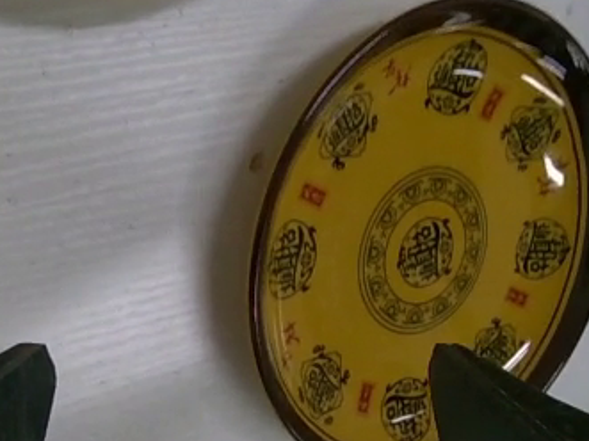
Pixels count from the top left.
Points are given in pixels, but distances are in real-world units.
**I'd like to know the distance between the spot at 233,32 and the spot at 467,8.**
About 6.8 cm

**Which is the closer of the two, the spot at 367,356 or the spot at 233,32?**
The spot at 233,32

**dist the spot at 209,283 to the spot at 479,214?**
About 9.8 cm

**Under 44 cm from the camera, the spot at 467,8? Answer yes or no.**
Yes

**Can you measure the spot at 326,136 to the spot at 107,413?**
About 9.5 cm

**Out of the spot at 107,413 and the spot at 479,214, which is closer in?**
The spot at 107,413

